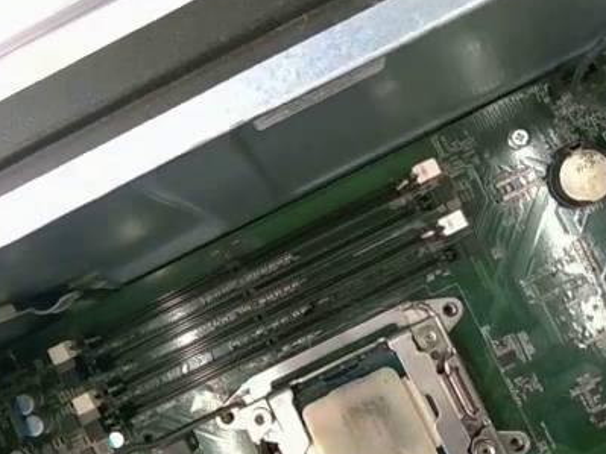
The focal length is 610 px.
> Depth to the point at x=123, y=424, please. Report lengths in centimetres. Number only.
22.6
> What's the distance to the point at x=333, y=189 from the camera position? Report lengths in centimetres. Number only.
23.0
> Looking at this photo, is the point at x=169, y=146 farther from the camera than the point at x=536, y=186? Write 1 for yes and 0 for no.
0
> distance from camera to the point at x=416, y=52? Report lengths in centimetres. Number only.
13.1
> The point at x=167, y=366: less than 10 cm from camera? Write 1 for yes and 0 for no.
0
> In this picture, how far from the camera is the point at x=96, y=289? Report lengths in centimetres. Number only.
22.6
